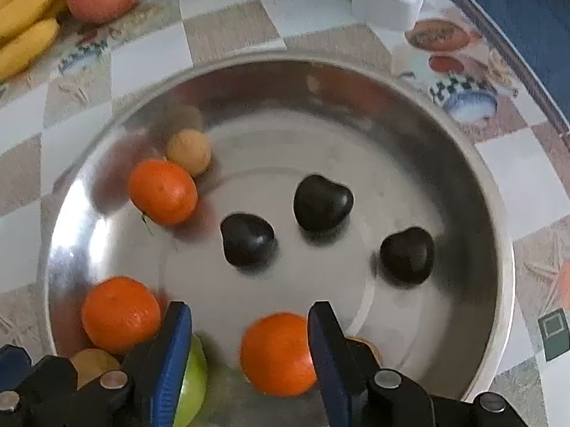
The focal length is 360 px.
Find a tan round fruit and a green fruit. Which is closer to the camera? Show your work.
Tan round fruit: at (190, 150), depth: about 19.0 cm
Green fruit: at (196, 371), depth: about 14.6 cm
Comparison: 14.6 < 19.0
Closer to the camera: green fruit
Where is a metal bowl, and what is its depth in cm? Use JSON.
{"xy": [279, 118], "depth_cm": 20.4}
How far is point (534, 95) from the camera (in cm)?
17.8
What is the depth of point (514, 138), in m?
0.173
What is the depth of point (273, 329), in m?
0.142
